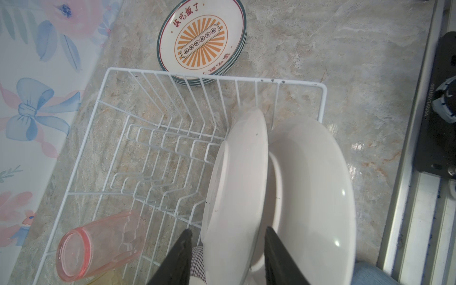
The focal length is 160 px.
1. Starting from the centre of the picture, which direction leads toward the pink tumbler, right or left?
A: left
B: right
A
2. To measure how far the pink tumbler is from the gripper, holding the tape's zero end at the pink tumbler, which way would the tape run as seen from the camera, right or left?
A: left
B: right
B
